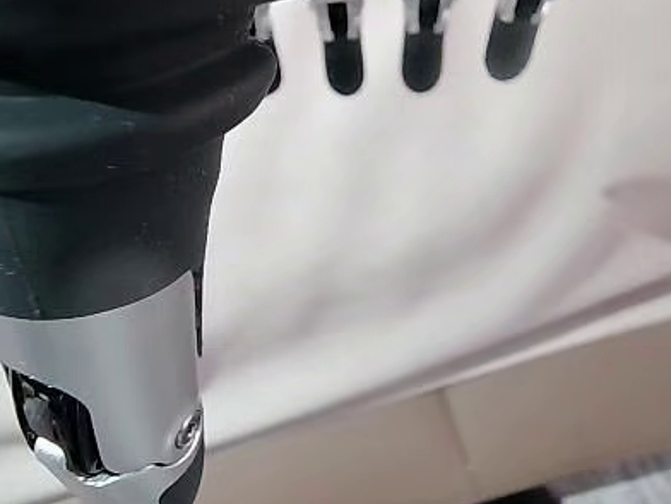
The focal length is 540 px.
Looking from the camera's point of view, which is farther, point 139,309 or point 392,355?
point 392,355

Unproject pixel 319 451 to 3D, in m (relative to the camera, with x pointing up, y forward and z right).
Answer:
(-0.136, 0.379, -0.011)

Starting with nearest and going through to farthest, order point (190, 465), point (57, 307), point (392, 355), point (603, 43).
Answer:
point (57, 307), point (190, 465), point (603, 43), point (392, 355)

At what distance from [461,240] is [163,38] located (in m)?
0.231

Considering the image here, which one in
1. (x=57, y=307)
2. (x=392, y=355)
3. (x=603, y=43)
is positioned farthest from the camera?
(x=392, y=355)

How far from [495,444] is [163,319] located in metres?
0.351

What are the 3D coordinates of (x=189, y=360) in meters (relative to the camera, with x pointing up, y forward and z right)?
(-0.015, 0.074, -0.020)

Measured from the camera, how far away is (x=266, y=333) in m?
0.289

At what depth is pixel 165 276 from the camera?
2.49 inches

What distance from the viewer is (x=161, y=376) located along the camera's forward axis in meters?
0.069

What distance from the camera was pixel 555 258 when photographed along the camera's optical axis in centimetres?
27.6

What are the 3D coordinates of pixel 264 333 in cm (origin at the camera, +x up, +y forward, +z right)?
(-4.3, 28.9, -3.7)

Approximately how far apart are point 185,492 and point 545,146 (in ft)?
0.719

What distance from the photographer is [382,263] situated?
270 mm

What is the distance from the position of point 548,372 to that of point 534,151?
167 millimetres

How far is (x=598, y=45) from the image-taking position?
0.775 feet

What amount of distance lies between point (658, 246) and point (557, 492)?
366mm

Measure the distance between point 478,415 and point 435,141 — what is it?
206mm

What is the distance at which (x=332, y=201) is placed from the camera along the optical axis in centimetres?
25.7

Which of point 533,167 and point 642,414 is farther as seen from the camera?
point 642,414

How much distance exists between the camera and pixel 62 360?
6.2cm

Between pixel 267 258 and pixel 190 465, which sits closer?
pixel 190 465

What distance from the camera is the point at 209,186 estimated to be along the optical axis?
0.065 meters
